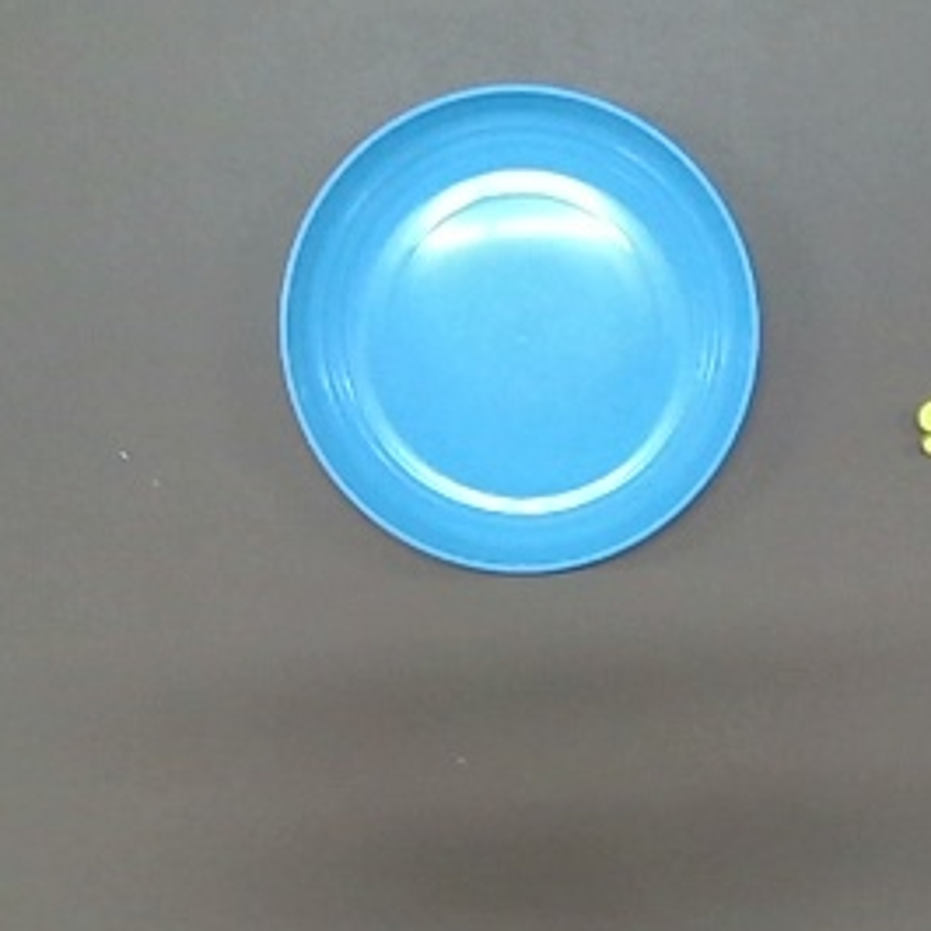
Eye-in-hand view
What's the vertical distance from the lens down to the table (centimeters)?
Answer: The camera is at 59.4 cm.
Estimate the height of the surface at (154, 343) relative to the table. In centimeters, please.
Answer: Its height is 0.0 cm.
